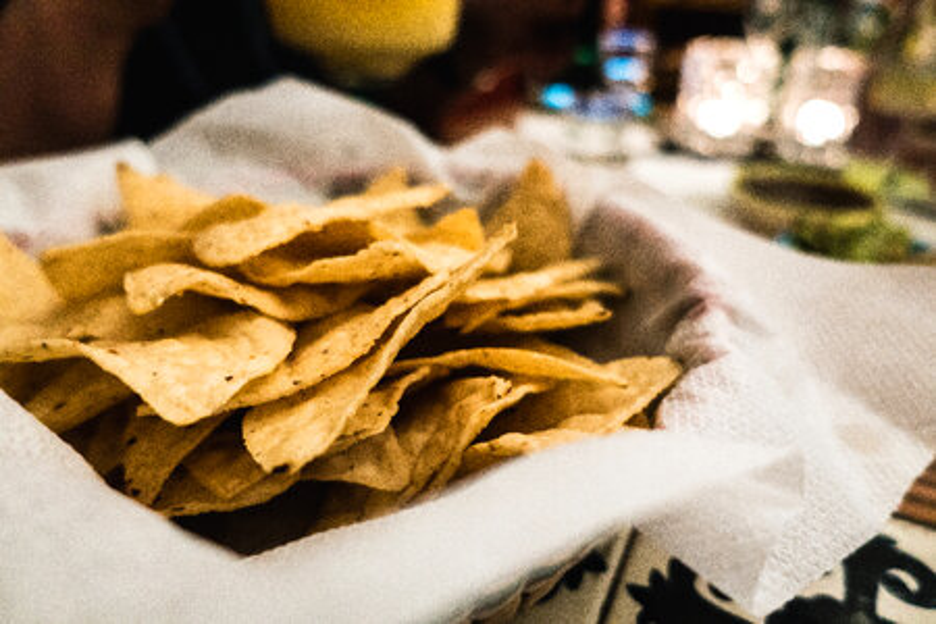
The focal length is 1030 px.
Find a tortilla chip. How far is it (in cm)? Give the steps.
Position in the image: (348, 387)
Endpoints: (258, 462), (514, 234)
Span in the image = sqrt((514 - 258)^2 + (462 - 234)^2) = 343 px
Real span ≈ 8.1 cm
Depth = focal length * real span / span in the image = 1030 * 8.1 / 343 = 24.3 cm
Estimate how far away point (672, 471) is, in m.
0.23
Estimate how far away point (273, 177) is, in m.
0.42
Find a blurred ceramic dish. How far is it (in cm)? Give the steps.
Position in the image: (797, 198)
Endpoints: (733, 192), (880, 206)
Span in the image = sqrt((880 - 733)^2 + (206 - 192)^2) = 148 px
Real span ≈ 7.8 cm
Depth = focal length * real span / span in the image = 1030 * 7.8 / 148 = 54.3 cm
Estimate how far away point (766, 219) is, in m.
0.53
